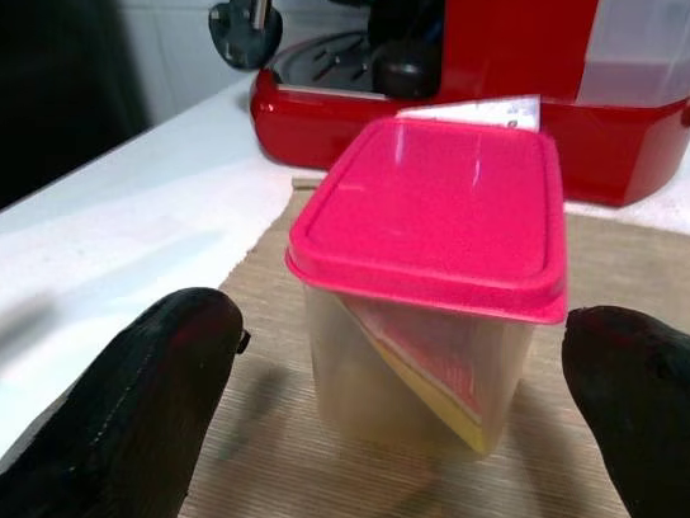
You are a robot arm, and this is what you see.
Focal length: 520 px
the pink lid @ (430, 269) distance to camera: 10.7 cm
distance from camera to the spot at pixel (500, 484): 13.2 cm
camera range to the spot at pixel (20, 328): 19.7 cm
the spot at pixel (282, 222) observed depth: 25.5 cm
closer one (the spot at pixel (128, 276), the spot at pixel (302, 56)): The spot at pixel (128, 276)
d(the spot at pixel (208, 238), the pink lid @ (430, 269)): 16.4 cm
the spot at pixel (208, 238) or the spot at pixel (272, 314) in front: The spot at pixel (272, 314)
